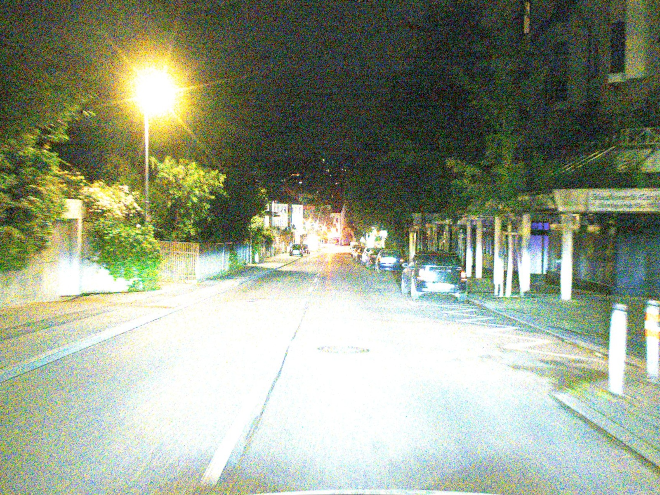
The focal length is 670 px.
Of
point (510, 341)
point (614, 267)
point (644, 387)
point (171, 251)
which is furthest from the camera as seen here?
point (171, 251)

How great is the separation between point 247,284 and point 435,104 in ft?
34.9

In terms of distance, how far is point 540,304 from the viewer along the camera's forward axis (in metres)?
18.1

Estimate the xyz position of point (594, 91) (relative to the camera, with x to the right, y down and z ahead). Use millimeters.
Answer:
(11189, -6297, 27870)

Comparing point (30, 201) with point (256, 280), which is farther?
point (256, 280)

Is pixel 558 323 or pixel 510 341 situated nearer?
pixel 510 341

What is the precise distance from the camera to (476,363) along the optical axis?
29.3ft

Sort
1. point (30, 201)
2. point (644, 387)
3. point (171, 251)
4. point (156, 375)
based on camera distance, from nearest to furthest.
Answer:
point (644, 387) → point (156, 375) → point (30, 201) → point (171, 251)

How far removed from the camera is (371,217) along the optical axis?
6101 cm

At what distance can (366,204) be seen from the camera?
2287 inches

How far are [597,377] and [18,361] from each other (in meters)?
7.25

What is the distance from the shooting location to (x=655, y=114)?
1957cm

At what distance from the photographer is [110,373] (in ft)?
26.9

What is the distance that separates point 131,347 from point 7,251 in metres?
5.48

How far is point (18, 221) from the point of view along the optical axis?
15473 mm

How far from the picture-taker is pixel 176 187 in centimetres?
2974

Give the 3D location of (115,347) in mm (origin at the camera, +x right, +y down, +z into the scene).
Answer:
(-3327, 1477, 10457)

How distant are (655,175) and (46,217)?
1559 cm

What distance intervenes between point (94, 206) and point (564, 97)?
2009 centimetres

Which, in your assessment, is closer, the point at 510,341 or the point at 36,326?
the point at 510,341

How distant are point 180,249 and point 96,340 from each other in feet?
50.9

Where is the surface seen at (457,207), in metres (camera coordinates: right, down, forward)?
(5.22, -1.57, 27.15)

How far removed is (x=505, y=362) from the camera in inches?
352
